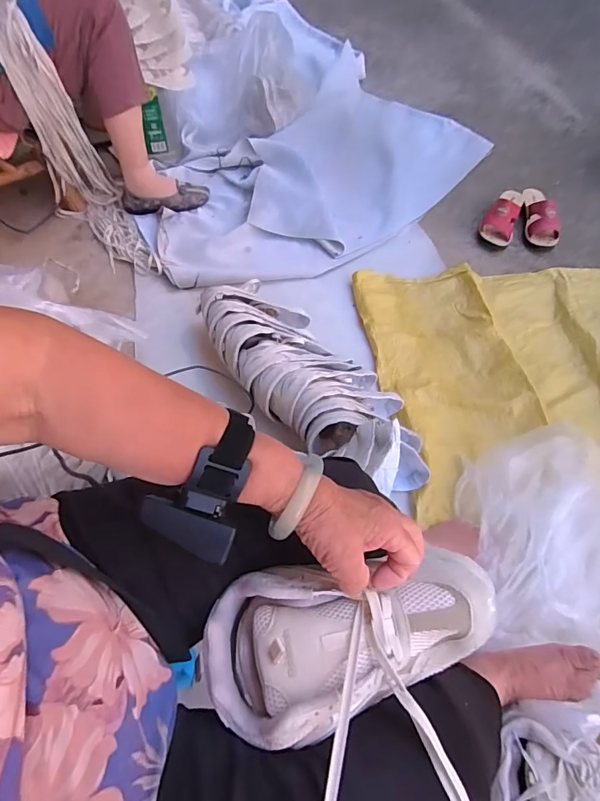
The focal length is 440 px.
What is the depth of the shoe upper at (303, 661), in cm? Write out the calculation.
Edges: (202, 671), (494, 628)
True size across the line of sight ≈ 23.4 cm
Size in pixels = sqrt((494 - 202)^2 + (671 - 628)^2) = 295 px
Depth = focal length * true size / size in pixels = 440 * 23.4 / 295 = 34.9 cm
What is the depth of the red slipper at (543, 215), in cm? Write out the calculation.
Edges: (540, 191), (542, 248)
True size across the line of sight ≈ 15.6 cm
Size in pixels = sqrt((542 - 540)^2 + (248 - 191)^2) = 57 px
Depth = focal length * true size / size in pixels = 440 * 15.6 / 57 = 120.4 cm
